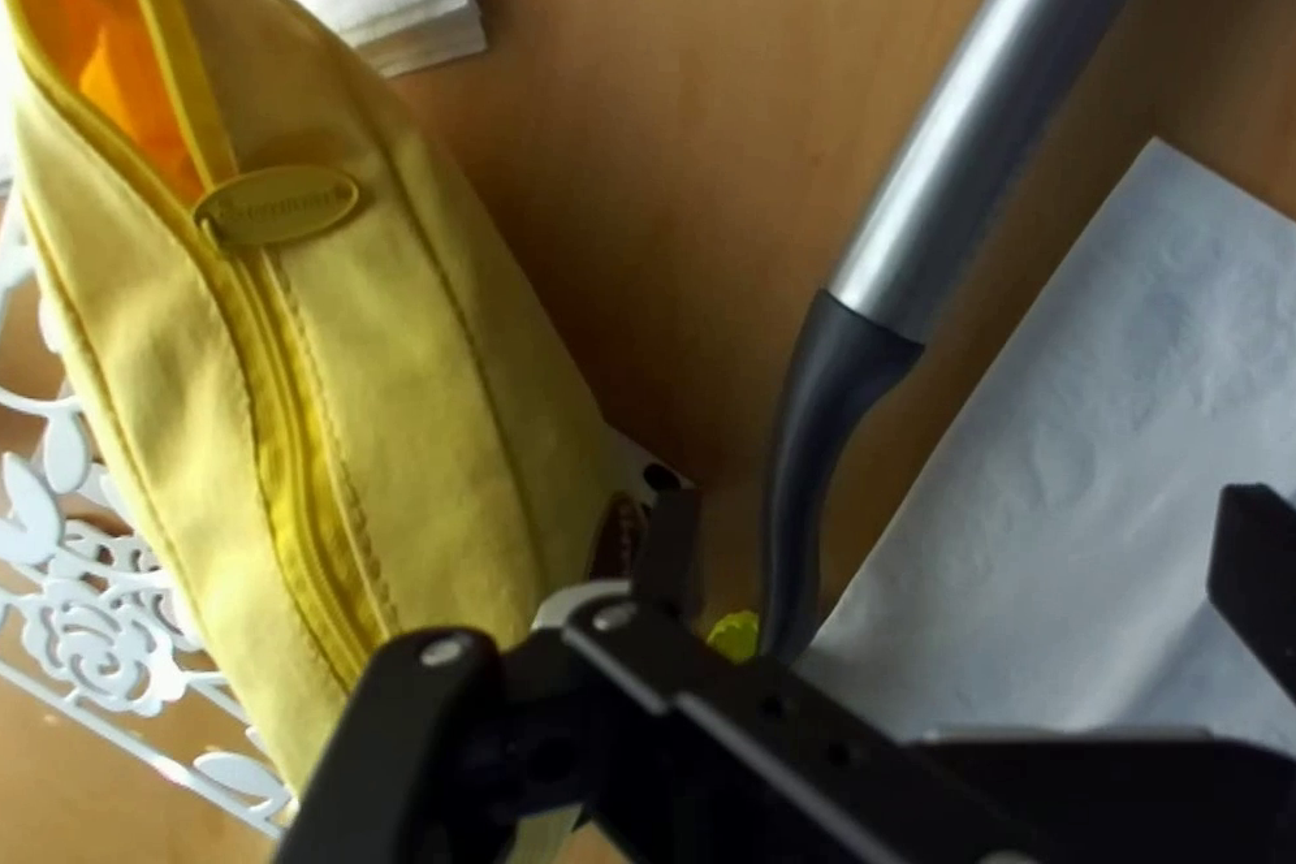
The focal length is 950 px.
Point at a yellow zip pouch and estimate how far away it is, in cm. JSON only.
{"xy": [345, 423], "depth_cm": 17.1}
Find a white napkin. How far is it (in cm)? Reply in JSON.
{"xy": [1219, 361], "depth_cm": 21.0}
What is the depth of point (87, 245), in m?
0.167
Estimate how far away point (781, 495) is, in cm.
19.6
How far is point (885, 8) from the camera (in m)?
0.195
